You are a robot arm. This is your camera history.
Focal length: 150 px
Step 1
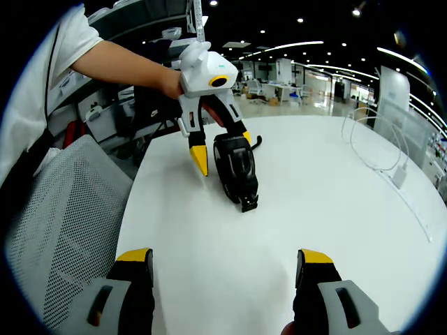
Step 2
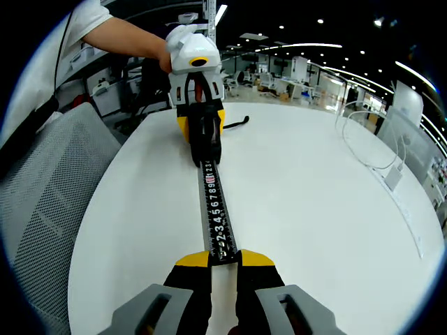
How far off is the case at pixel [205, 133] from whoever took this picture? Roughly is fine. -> 19 cm
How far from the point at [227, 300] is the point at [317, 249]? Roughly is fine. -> 10 cm
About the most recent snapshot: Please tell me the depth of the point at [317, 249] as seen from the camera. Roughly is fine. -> 12 cm
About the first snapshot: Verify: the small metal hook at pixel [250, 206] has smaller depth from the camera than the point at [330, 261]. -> no
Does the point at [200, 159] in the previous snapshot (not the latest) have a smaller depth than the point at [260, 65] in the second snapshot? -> yes
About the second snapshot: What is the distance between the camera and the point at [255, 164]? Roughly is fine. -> 23 cm
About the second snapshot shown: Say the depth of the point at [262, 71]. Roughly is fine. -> 443 cm
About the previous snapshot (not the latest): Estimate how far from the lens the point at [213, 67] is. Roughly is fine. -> 15 cm
